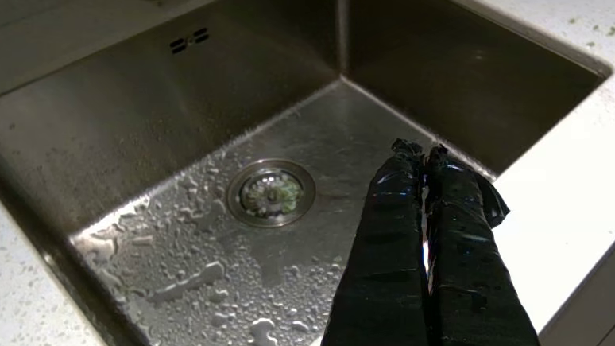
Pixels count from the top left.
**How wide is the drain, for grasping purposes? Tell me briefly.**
It measures about 11.3 cm.

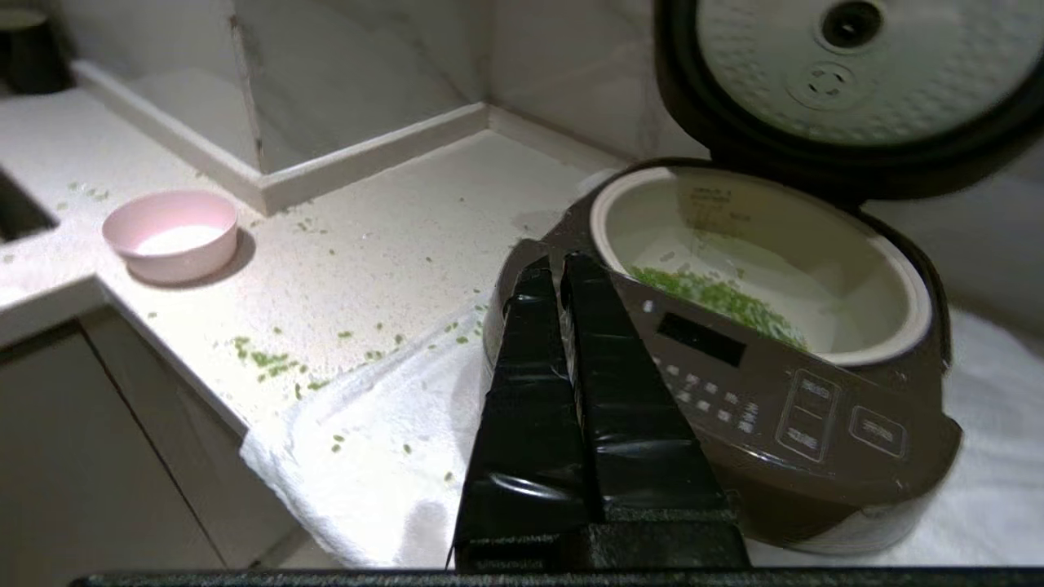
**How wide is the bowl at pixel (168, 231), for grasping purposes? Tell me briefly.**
It measures about 11.9 cm.

